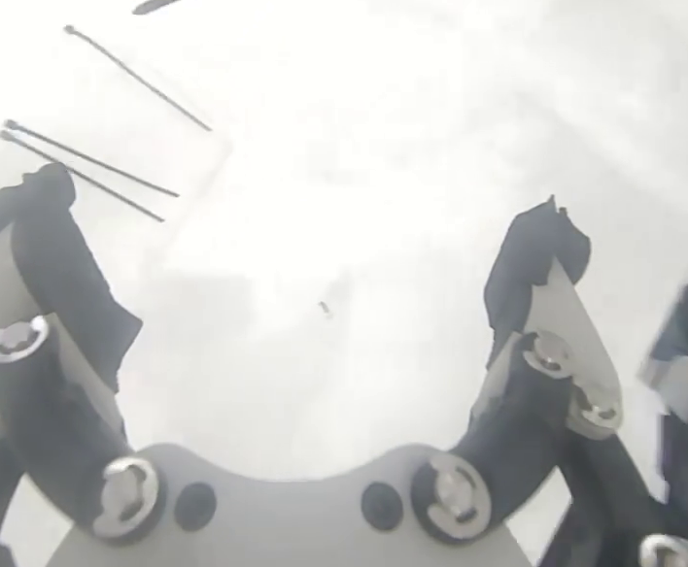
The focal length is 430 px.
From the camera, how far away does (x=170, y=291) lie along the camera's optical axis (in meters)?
0.265

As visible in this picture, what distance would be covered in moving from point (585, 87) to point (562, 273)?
31.5 centimetres

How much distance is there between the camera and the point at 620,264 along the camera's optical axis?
0.350 metres

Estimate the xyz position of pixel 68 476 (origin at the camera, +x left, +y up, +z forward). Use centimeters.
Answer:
(4.0, -2.7, 6.6)

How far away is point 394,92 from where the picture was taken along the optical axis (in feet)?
0.978

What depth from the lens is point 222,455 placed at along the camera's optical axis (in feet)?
0.911

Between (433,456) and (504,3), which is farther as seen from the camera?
(504,3)

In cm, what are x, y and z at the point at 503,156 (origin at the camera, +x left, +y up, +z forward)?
(-11.7, 9.7, 32.3)

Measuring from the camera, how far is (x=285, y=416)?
0.287 meters

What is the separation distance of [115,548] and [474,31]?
36.5 centimetres

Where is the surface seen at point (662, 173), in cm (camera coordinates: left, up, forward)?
(-24.9, 9.2, 36.0)

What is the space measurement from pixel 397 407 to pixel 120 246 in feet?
0.669

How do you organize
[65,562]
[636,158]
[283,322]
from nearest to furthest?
1. [65,562]
2. [283,322]
3. [636,158]

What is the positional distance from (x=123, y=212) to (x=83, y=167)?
1.50 inches

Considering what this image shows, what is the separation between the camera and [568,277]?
105 millimetres

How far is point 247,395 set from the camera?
0.280m

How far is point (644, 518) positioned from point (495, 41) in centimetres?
33.4

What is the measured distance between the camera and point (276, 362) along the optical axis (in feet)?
0.932

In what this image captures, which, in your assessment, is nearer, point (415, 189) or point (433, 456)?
point (433, 456)

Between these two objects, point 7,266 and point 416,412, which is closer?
point 7,266

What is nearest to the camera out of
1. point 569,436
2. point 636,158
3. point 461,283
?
point 569,436

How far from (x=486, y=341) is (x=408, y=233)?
0.090m

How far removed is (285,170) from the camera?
28.0cm
